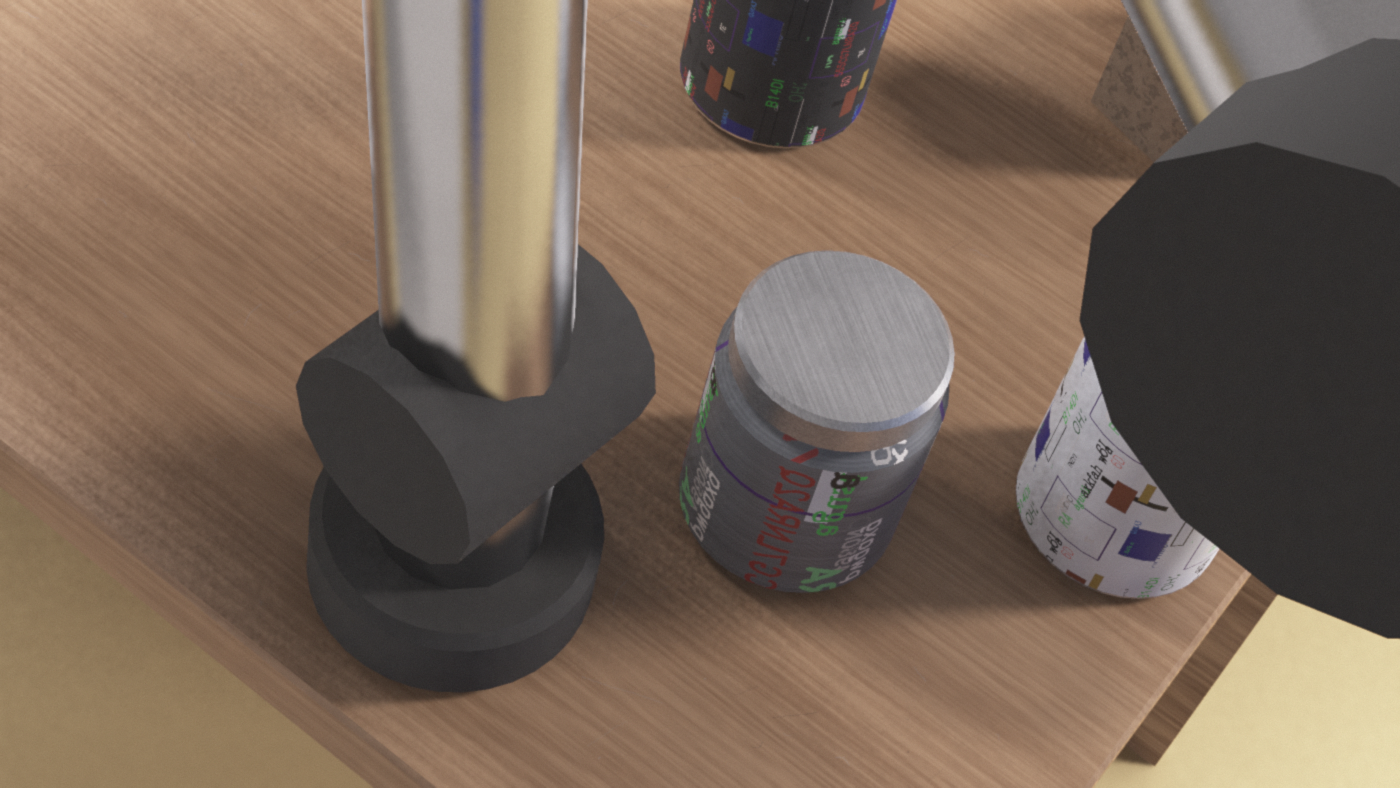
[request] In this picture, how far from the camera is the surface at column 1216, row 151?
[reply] 274 mm
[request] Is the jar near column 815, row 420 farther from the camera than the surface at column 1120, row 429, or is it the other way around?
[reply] The jar near column 815, row 420
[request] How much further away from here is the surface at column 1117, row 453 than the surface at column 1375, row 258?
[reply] 490 mm
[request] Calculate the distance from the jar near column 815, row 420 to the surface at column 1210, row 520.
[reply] 405 mm
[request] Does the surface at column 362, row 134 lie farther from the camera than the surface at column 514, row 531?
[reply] Yes
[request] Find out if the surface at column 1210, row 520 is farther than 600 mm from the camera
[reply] No
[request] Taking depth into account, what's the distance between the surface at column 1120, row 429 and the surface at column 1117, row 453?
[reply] 450 mm
